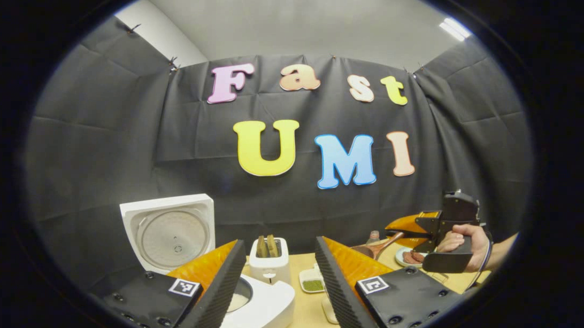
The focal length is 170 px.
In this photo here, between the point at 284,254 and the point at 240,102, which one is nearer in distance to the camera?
the point at 284,254

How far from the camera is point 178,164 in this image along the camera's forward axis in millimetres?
812

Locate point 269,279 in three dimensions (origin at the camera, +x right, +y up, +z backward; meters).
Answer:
(-0.064, -0.439, -0.447)

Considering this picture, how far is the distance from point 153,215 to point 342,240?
0.912 meters

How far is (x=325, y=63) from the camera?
3.178ft

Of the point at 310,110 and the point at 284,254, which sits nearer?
the point at 284,254

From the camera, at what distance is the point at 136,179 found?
60.9 cm

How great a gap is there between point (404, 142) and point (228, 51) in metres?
2.415

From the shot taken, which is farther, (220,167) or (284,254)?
(220,167)

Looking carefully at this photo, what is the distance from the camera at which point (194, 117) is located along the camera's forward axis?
86.1 centimetres

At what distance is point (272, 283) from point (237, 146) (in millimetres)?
750

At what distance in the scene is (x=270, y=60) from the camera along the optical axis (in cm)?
96.2

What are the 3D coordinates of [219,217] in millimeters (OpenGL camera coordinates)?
(-383, -324, -812)

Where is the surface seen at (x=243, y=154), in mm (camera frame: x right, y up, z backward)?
(-256, 60, -866)

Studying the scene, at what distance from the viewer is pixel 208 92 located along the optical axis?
89.1 centimetres

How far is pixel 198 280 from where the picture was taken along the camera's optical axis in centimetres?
6.7

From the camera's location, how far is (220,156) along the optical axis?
85.2 centimetres

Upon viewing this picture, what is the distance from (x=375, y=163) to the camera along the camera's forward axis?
2.914ft

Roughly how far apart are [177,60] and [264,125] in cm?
107.2

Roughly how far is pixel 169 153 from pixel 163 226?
705 mm

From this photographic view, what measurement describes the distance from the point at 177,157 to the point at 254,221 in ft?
1.968
